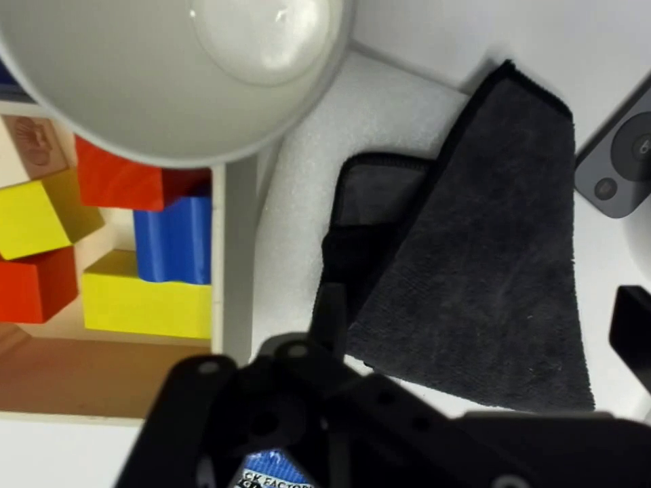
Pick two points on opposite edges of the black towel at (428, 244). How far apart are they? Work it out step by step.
True size ≈ 14.3 cm
Opposite edges: (323, 253), (572, 234)
Apparent size = √((572 − 323)² + (253 − 234)²) = 250 px
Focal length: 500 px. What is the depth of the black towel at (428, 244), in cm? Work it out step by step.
Depth = focal length × true size / apparent size = 500 × 14.3 / 250 = 28.6 cm
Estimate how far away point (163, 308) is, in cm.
22.9
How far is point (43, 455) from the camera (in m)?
0.349
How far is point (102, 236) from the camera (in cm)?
24.8
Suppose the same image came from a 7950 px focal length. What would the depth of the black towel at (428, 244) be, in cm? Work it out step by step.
Depth = focal length × true size / apparent size = 7950 × 14.3 / 250 = 454.7 cm
